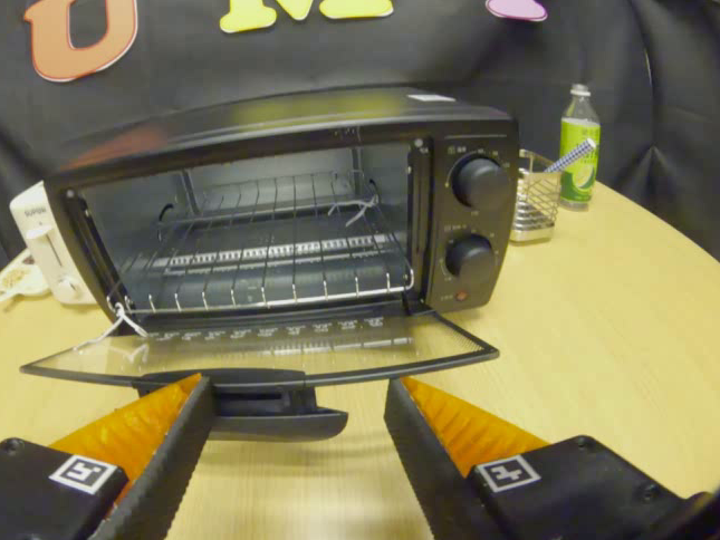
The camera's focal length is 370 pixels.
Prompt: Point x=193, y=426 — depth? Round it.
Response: 0.11 meters

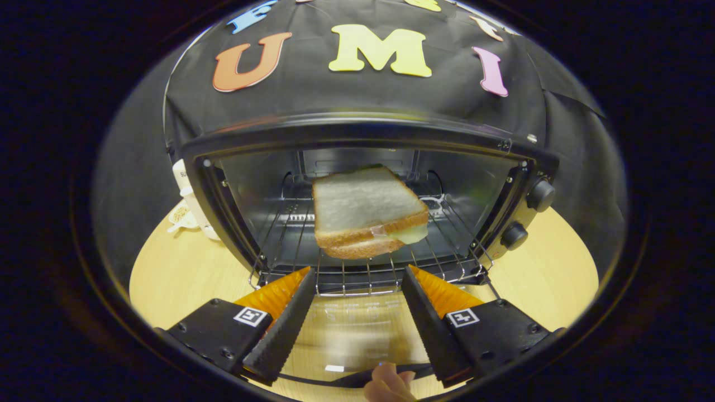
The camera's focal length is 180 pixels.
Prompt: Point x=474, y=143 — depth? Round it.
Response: 0.09 meters

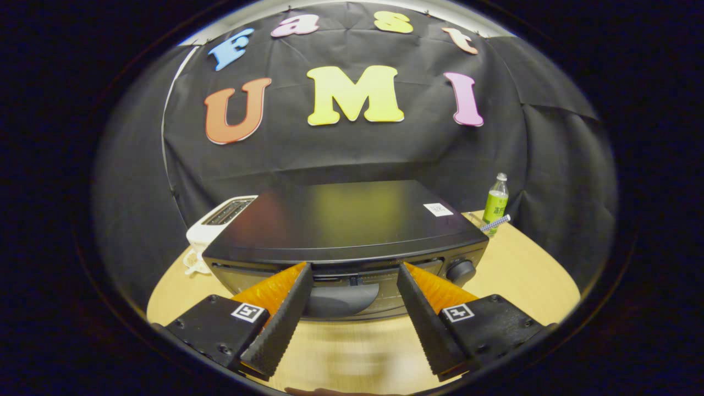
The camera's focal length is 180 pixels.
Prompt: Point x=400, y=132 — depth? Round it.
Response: 0.56 meters

